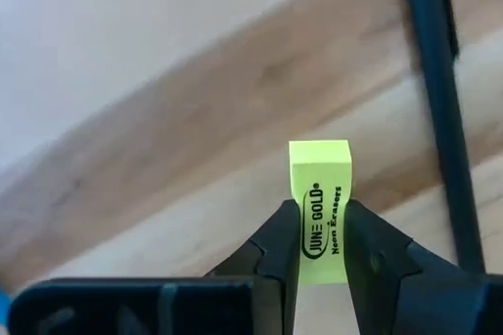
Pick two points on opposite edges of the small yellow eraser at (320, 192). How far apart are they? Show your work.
Actual span ≈ 4.6 cm
Opposite edges: (319, 141), (323, 283)
Apparent span = √((323 - 319)² + (283 - 141)²) = 142 px
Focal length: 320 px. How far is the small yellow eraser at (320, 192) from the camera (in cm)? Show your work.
Depth = focal length · actual span / apparent span = 320 · 4.6 / 142 = 10.4 cm
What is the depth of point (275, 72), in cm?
11.4
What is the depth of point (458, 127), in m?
0.115
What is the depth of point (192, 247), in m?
0.130
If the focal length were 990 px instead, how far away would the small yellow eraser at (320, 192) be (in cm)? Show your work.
Depth = focal length · actual span / apparent span = 990 · 4.6 / 142 = 32.1 cm
